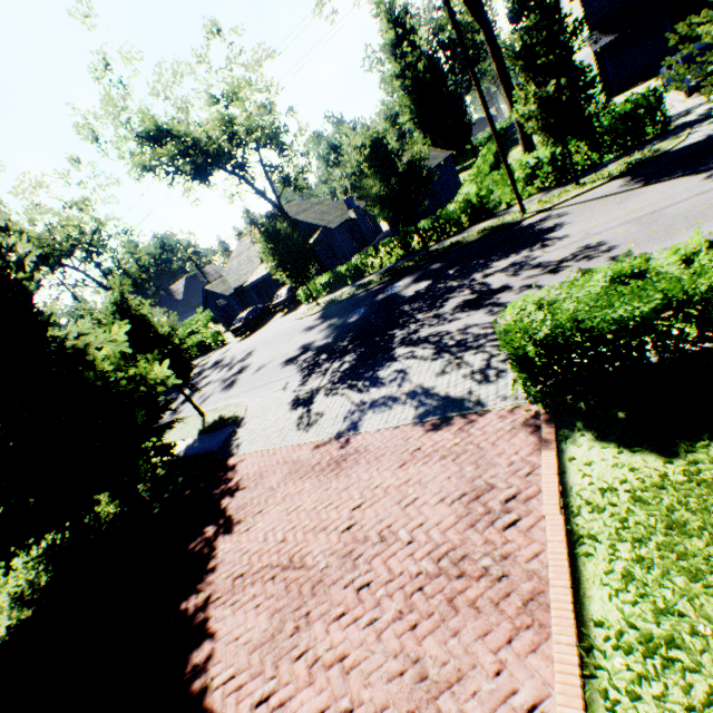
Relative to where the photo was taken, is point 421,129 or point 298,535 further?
point 421,129

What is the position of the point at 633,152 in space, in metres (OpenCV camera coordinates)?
(11.86, -8.76, 15.27)

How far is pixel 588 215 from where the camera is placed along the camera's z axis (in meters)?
12.2

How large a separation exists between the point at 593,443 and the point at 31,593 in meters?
12.9

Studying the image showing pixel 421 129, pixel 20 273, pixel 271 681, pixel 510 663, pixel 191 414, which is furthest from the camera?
pixel 421 129

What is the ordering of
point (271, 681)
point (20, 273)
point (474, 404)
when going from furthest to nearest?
point (20, 273)
point (474, 404)
point (271, 681)

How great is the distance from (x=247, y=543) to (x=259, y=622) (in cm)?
189

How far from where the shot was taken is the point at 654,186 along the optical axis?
1127cm

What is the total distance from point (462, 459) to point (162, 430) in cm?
1011

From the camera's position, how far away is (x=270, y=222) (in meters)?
21.3

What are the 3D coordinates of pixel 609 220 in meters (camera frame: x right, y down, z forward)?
(7.76, -4.18, 10.92)

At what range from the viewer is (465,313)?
1074 cm

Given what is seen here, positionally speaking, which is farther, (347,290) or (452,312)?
(347,290)

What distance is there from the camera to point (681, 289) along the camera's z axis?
4.17 meters

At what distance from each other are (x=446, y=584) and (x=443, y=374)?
495cm

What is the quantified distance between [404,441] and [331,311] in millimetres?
14619

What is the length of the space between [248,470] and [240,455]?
1480 mm

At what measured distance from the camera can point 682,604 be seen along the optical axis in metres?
2.94

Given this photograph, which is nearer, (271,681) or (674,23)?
(271,681)

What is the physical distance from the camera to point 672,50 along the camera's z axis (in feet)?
77.5

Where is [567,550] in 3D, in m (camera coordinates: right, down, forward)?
(2.20, 2.03, 3.72)

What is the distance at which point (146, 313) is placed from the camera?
46.7ft

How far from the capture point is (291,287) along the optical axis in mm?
29344
